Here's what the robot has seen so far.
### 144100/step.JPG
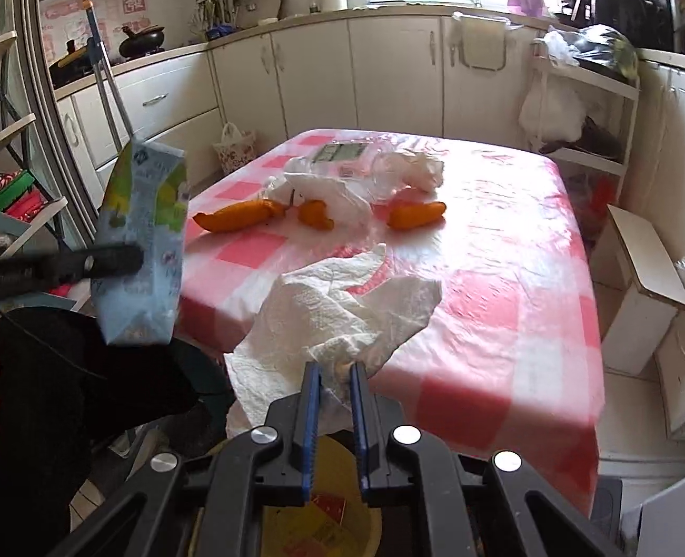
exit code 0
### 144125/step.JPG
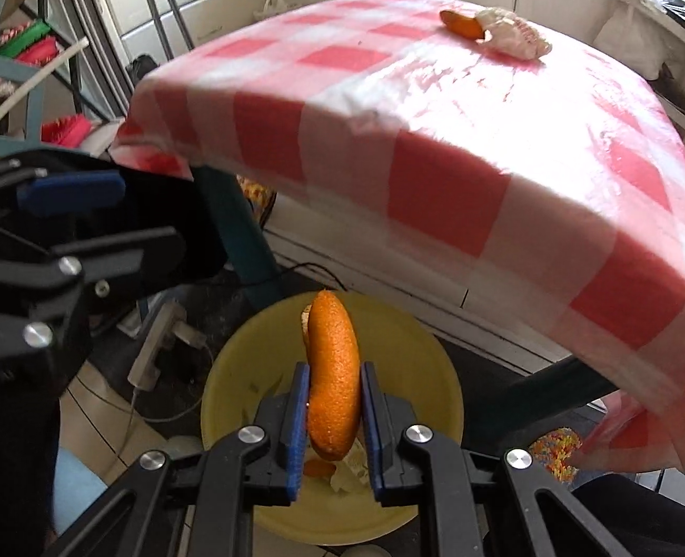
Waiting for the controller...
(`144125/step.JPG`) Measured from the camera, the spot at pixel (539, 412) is 10.9 in away.
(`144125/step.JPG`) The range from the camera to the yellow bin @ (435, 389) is 10.2 in.
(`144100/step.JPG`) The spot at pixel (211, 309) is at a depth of 9.5 in.
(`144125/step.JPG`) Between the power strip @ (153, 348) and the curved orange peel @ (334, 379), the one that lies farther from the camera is the power strip.
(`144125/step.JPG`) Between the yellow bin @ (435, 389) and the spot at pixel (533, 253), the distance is 6.6 in.
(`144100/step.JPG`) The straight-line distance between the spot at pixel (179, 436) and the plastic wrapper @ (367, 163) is 24.8 in.
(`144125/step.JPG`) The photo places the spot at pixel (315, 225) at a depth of 25.9 in.
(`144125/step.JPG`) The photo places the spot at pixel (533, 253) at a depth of 5.2 in.
